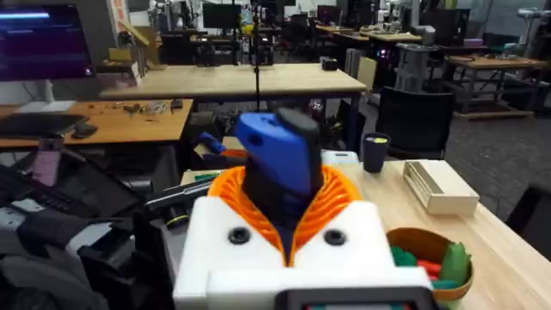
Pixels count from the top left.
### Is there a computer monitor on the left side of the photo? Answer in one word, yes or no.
Yes

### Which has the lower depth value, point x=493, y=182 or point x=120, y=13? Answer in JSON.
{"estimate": "point x=493, y=182"}

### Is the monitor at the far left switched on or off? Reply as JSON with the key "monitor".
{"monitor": "on"}

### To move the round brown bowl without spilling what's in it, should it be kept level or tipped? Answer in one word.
Level

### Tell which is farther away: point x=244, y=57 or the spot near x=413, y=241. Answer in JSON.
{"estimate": "point x=244, y=57"}

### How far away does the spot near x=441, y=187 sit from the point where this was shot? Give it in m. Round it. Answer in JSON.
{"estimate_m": 0.8}

